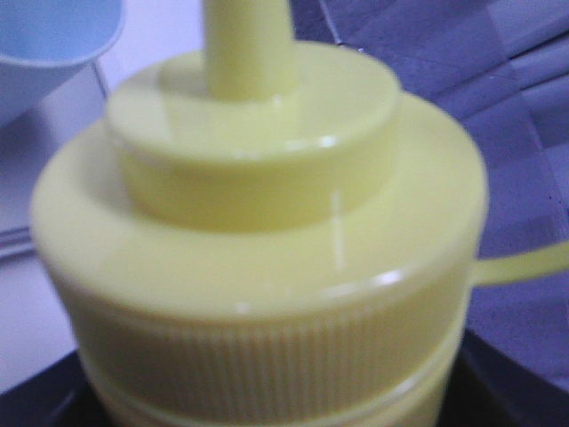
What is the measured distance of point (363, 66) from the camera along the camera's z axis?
0.243 ft

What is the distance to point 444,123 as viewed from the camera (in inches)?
3.15

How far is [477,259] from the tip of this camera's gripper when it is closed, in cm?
39.1

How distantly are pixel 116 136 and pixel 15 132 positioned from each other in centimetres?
15.9

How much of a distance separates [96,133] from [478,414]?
78mm

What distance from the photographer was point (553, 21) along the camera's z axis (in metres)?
0.76

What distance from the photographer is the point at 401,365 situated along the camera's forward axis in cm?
6.1

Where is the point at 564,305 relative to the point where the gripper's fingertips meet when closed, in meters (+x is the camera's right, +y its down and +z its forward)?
(0.378, 0.106, 0.480)

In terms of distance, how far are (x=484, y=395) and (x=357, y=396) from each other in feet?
0.07

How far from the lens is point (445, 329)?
2.63 inches

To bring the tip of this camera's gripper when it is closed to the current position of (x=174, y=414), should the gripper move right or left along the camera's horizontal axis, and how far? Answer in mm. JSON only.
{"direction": "left", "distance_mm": 18}

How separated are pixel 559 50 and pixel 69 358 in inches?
35.74

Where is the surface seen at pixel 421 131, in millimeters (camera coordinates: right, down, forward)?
(25, -13, 77)

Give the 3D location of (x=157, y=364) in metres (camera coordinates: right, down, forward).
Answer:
(-0.016, 0.020, 0.055)

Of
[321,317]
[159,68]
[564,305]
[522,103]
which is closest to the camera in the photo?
[321,317]

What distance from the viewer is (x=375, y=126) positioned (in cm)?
6.1

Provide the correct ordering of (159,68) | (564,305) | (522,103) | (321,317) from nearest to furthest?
1. (321,317)
2. (159,68)
3. (564,305)
4. (522,103)

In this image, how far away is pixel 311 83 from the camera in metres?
0.07

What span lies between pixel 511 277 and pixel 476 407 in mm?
36

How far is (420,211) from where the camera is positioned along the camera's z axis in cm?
6.2

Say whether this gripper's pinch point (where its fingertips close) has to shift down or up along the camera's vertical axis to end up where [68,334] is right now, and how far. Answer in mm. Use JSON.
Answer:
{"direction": "down", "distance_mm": 32}

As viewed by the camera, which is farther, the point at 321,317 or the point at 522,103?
the point at 522,103

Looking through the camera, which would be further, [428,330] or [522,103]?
[522,103]

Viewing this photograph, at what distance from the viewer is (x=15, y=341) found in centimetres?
19.9

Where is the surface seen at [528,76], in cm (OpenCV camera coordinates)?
(44.6, -22.8, 79.8)

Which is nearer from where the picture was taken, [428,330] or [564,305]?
[428,330]
